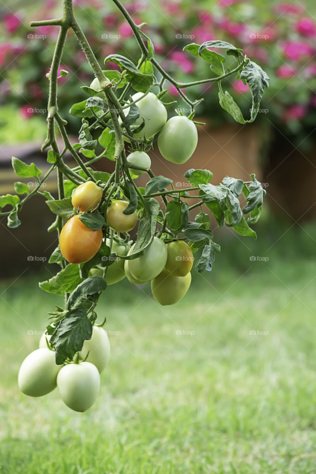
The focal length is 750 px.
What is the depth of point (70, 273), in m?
0.914
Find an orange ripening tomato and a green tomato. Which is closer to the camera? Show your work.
Orange ripening tomato: pixel (79, 241), depth ≈ 81.5 cm
Green tomato: pixel (79, 385), depth ≈ 90.7 cm
Depths: 81.5 < 90.7
Closer: orange ripening tomato
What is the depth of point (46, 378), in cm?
93.5
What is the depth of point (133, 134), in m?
0.880
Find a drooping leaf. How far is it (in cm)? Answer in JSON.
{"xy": [71, 335], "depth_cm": 82.2}
